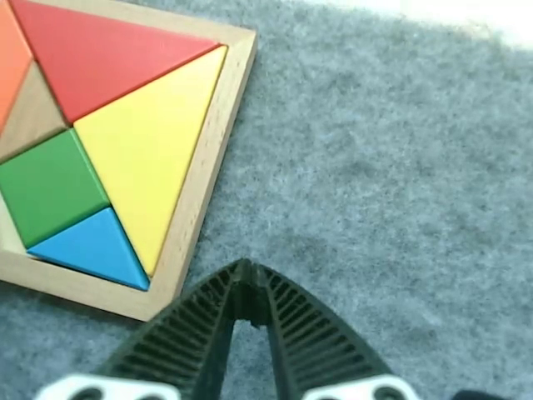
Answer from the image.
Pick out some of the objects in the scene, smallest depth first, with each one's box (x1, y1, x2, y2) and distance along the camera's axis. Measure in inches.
blue triangle block: [27, 208, 149, 291], 5.2 in
green square block: [0, 129, 110, 248], 5.3 in
yellow triangle block: [74, 47, 227, 275], 5.5 in
wooden puzzle tray: [0, 0, 257, 320], 5.6 in
red triangle block: [12, 0, 219, 122], 5.8 in
orange block: [0, 0, 32, 132], 5.8 in

